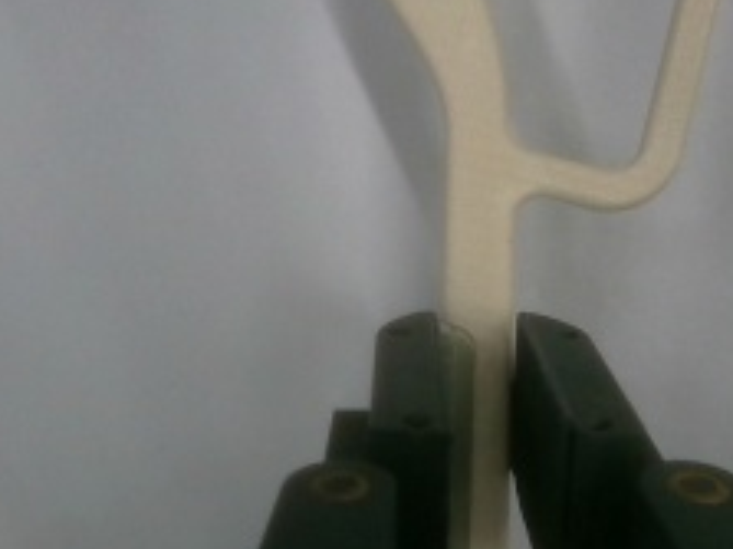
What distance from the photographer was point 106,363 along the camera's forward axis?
145 mm

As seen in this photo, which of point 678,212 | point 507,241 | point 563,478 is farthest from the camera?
point 678,212

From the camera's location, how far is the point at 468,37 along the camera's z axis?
0.10 m

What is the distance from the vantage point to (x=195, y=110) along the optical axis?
5.77 inches

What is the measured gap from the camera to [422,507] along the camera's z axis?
0.228 ft

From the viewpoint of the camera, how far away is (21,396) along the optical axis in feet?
0.48

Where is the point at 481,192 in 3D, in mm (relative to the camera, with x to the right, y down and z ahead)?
(15, -10, 91)

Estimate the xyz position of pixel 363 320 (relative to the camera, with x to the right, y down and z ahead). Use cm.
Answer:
(0.0, 0.9, 13.9)

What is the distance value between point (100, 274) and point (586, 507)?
4.37 inches

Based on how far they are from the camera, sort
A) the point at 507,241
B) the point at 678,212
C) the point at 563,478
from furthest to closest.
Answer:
1. the point at 678,212
2. the point at 507,241
3. the point at 563,478

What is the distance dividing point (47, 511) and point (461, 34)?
0.12 meters

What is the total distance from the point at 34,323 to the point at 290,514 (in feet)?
0.35

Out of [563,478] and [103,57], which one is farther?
[103,57]

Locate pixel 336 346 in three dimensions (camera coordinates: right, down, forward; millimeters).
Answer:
(-5, 14, 139)

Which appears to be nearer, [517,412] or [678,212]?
[517,412]

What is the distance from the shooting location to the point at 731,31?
134 millimetres

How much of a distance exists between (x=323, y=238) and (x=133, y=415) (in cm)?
5.2

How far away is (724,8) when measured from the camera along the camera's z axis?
0.14m

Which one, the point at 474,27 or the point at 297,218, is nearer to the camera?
the point at 474,27

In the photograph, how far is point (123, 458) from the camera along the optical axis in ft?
0.47

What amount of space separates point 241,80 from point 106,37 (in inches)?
1.15

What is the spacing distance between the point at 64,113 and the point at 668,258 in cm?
12.3

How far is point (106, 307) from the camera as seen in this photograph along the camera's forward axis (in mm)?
146
